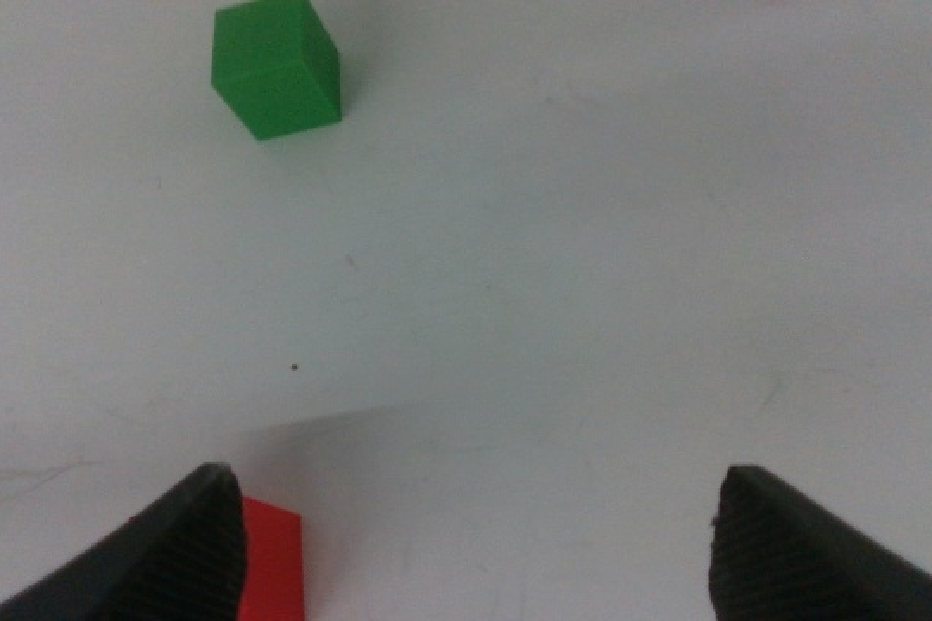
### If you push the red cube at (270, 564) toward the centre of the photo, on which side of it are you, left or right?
left

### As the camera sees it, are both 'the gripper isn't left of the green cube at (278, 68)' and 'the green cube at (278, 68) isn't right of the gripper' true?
yes

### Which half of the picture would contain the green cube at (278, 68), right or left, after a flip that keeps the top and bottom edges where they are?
right

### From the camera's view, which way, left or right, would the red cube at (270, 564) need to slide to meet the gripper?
right

